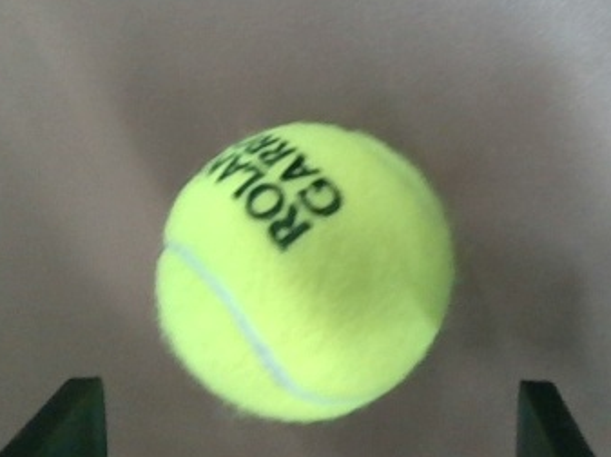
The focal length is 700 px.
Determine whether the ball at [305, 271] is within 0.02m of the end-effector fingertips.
No.
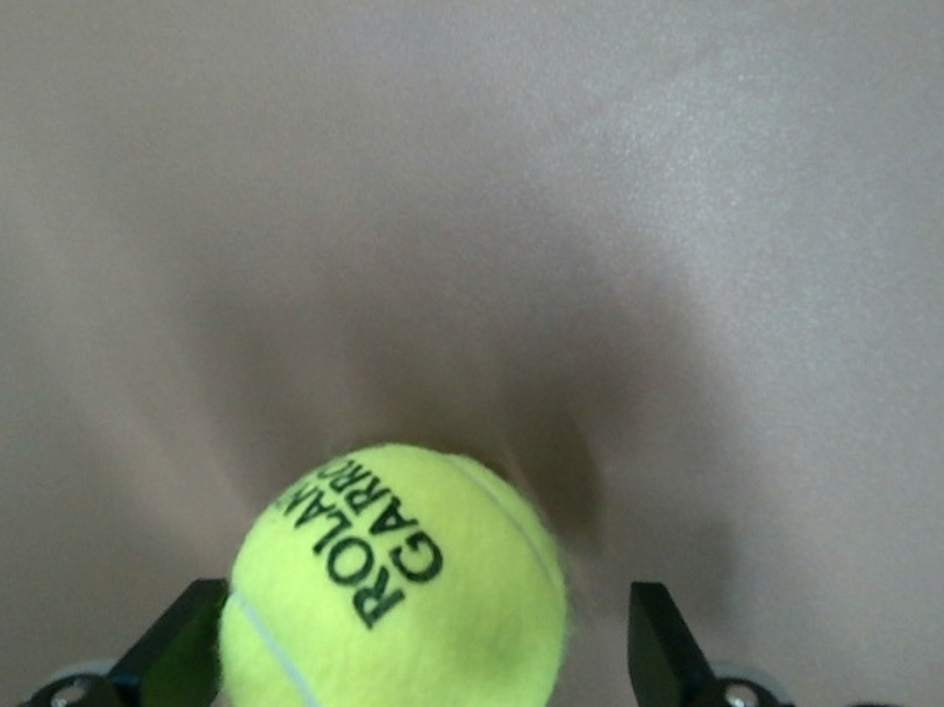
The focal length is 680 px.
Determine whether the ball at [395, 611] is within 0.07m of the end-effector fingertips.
Yes.
